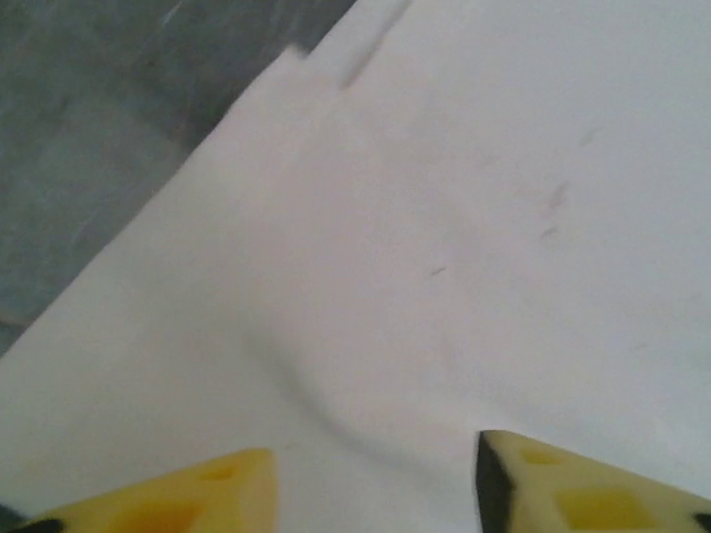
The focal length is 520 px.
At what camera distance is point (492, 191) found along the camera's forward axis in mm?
177

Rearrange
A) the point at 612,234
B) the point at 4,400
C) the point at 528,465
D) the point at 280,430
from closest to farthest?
the point at 528,465, the point at 4,400, the point at 280,430, the point at 612,234

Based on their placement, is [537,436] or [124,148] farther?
[537,436]

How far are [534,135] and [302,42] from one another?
0.09m

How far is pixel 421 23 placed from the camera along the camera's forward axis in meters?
0.17

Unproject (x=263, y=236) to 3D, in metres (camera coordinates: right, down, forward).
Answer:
(-0.025, -0.008, 0.144)

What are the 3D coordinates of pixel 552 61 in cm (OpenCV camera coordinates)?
(7.5, -7.9, 19.6)

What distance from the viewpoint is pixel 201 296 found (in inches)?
5.34

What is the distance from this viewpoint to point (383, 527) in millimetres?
148

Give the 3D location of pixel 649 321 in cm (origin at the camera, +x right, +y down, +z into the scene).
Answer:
(11.7, 2.2, 20.1)

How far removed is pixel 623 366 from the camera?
7.59 inches

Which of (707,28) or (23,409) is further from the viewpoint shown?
(707,28)

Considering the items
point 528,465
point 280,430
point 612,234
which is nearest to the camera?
point 528,465

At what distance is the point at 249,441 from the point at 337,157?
84 millimetres

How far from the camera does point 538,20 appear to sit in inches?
7.71

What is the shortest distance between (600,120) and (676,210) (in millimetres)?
53

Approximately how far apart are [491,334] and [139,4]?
14.1cm

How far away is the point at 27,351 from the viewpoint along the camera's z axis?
0.12m

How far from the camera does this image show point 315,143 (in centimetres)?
15.3

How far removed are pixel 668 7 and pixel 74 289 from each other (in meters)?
0.26

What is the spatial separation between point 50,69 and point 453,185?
117 mm

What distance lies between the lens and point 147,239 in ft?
0.43
